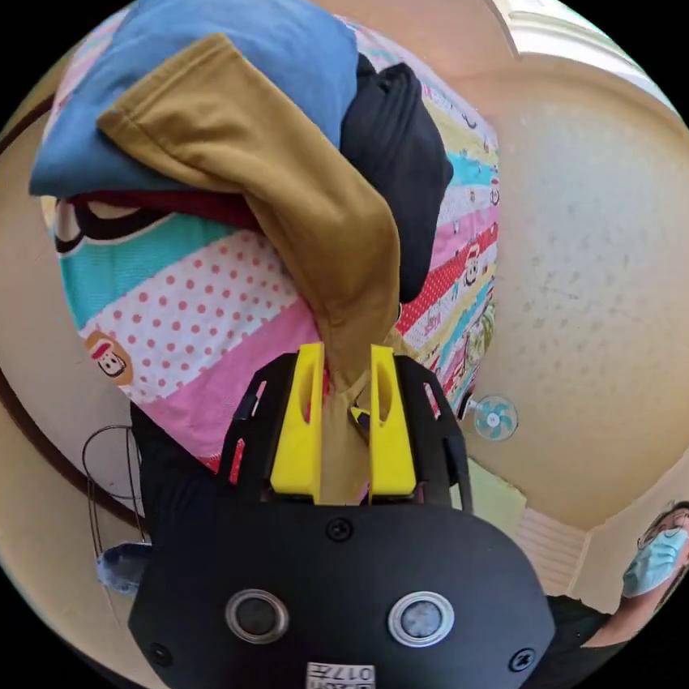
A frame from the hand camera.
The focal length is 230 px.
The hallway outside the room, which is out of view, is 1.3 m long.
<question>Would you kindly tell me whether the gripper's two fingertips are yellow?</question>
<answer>Yes, both of the gripper's fingertips are yellow.</answer>
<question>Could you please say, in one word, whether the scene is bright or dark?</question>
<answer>Bright</answer>
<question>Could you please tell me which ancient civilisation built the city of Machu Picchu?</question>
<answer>Machu Picchu was built by the Inca civilisation.</answer>
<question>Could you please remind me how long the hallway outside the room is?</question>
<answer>1.3 m long</answer>
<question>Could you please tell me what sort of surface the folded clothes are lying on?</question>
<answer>A colourful patterned bedspread</answer>
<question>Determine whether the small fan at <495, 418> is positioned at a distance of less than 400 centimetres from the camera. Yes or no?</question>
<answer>Yes.</answer>
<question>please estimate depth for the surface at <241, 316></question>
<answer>Approx. 25.6 centimetres.</answer>
